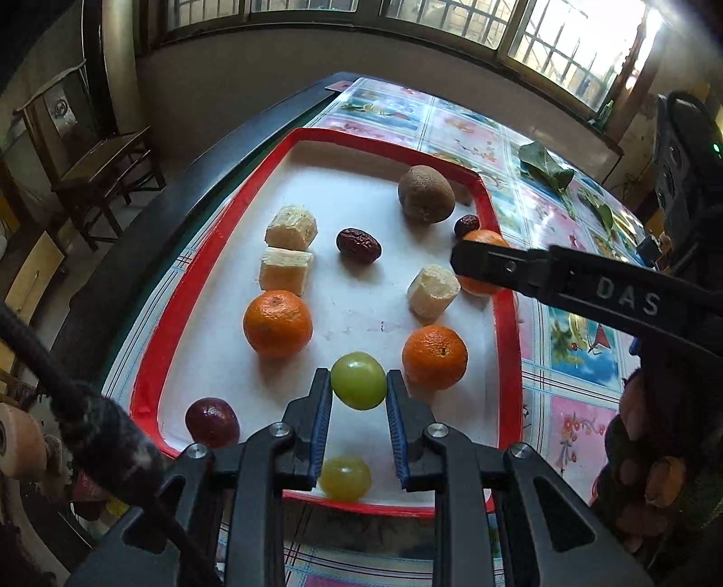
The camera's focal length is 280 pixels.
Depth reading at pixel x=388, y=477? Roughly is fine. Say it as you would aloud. Thirteen centimetres.
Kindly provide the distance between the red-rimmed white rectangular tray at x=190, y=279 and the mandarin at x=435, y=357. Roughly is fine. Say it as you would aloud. Fifteen centimetres.
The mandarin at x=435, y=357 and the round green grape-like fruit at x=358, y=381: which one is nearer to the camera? The round green grape-like fruit.
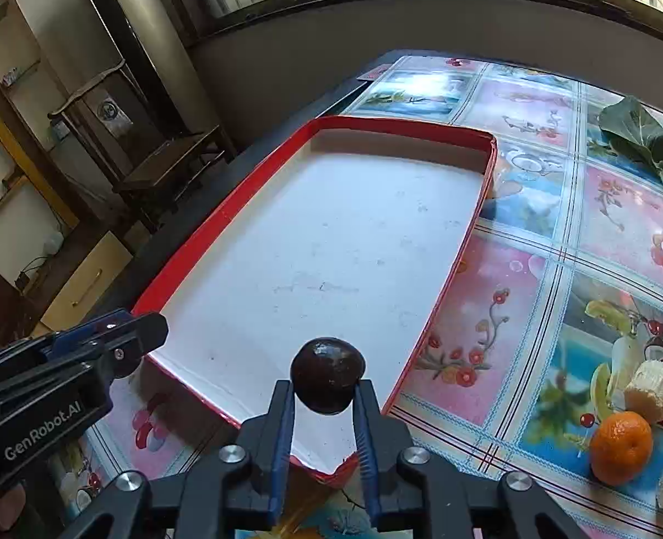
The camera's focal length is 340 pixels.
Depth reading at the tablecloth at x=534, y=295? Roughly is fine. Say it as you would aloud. Nineteen centimetres.
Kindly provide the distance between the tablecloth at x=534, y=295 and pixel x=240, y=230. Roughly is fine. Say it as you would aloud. Twenty-four centimetres.
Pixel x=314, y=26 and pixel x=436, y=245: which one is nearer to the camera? Pixel x=436, y=245.
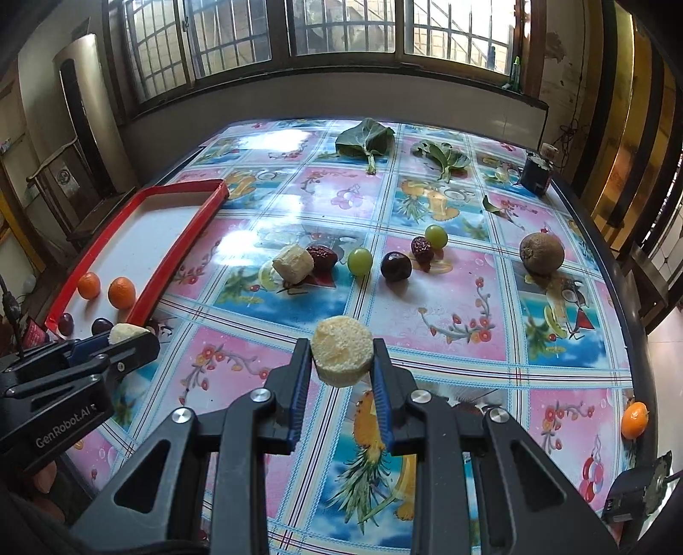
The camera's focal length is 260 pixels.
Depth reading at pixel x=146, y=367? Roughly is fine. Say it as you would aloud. Nineteen centimetres.
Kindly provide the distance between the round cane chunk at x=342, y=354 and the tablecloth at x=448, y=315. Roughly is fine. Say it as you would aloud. Fourteen centimetres.
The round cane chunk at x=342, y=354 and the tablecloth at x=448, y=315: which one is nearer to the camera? The round cane chunk.
